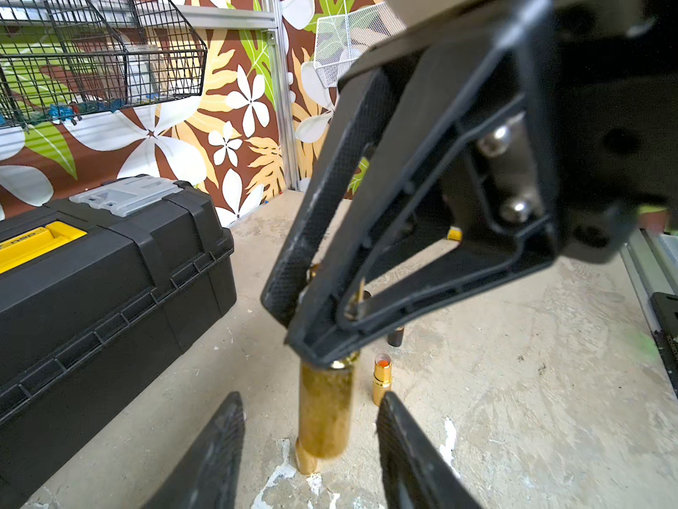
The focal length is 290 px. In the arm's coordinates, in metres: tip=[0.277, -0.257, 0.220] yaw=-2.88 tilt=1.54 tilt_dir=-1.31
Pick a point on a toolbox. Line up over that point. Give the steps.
Toolbox: pixel (57, 304)
Going straight down, the gripper lands at: (314, 408)
Offset right in the picture ≈ -0.229 m
Offset up in the picture ≈ 0.139 m
Picture right, in the arm's axes = (cos(yaw), sin(yaw)) = (cos(-2.88), sin(-2.88)) = (-0.966, -0.259)
Picture up, in the arm's axes = (-sin(yaw), cos(yaw)) = (0.259, -0.966)
Move = offset right × picture right + offset up × picture up = -0.229 × (-0.966, -0.259) + 0.139 × (0.259, -0.966) = (0.257, -0.075) m
New position = tip + move = (0.277, -0.257) + (0.257, -0.075) = (0.534, -0.332) m
Distance to move = √(0.257² + (-0.075)²) = 0.268 m
Lined up before moving (within 0.02 m)? 0.268 ≥ 0.02, so no
